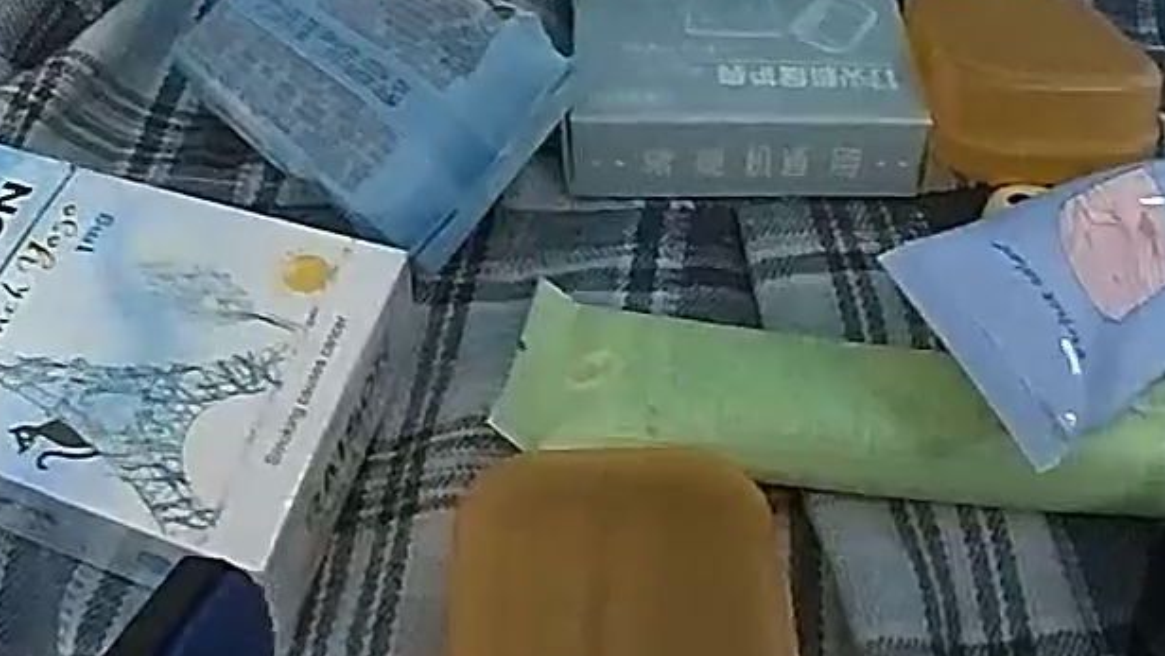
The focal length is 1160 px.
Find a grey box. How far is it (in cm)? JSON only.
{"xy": [700, 84], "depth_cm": 20.1}
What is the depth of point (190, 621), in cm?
8.9
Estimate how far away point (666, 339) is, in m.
0.172
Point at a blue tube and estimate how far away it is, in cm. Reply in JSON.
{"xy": [1090, 288], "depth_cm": 15.9}
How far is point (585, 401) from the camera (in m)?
0.160
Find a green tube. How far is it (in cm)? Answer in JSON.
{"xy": [795, 407], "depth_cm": 16.4}
